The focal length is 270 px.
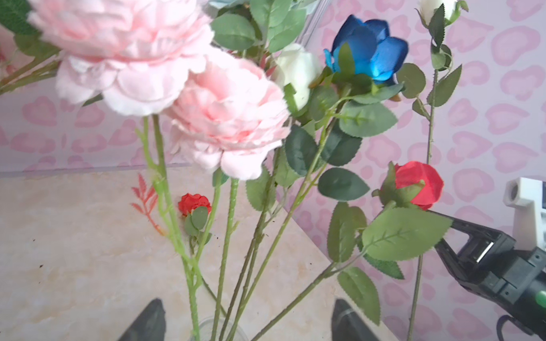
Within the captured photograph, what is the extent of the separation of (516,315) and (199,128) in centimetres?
38.8

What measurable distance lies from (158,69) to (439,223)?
0.800 feet

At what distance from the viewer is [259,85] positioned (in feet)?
0.469

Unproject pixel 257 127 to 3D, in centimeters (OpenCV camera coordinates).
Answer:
(-0.9, -2.2, 14.3)

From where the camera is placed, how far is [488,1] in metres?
0.608

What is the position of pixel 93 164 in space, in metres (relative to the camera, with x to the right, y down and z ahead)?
(-0.454, -0.013, 0.632)

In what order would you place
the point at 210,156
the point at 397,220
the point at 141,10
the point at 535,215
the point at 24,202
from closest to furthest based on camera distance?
1. the point at 141,10
2. the point at 210,156
3. the point at 397,220
4. the point at 535,215
5. the point at 24,202

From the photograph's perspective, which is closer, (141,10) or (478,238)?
(141,10)

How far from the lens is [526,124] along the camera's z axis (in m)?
0.591

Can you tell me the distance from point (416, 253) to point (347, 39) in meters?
0.177

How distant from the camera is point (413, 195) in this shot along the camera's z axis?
1.003ft

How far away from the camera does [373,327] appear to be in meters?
0.686

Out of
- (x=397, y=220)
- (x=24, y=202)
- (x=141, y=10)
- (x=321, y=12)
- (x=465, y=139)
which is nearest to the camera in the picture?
(x=141, y=10)

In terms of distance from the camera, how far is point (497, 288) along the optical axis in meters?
0.305

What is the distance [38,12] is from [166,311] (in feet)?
1.560

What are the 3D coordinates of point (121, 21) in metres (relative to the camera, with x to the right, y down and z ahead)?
(-0.056, -0.051, 0.092)

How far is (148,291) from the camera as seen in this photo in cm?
46.8

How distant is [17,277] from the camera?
0.379 metres

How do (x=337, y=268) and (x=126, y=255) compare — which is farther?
(x=126, y=255)

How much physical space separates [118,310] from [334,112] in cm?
44.0

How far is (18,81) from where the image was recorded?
7.91 inches

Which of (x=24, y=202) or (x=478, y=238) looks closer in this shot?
(x=478, y=238)

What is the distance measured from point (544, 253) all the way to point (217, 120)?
360mm
